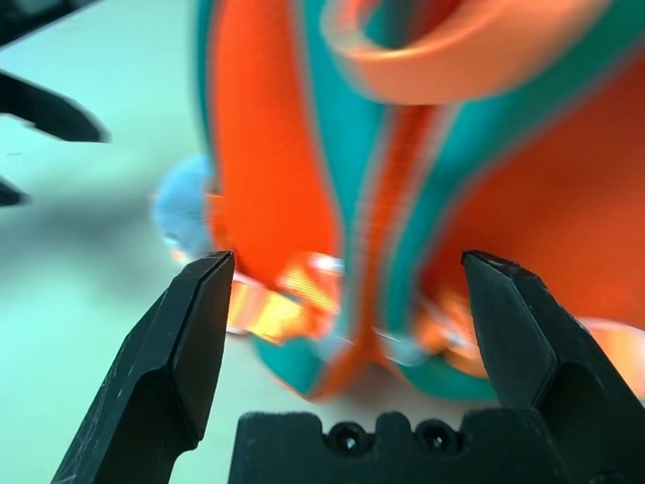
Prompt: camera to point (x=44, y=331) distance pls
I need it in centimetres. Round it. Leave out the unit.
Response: 30

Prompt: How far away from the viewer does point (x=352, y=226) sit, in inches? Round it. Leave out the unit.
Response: 5

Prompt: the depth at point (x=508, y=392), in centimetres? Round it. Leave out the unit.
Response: 9

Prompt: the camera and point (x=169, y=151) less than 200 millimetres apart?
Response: Nope.

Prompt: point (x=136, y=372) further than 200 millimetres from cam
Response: Nope.

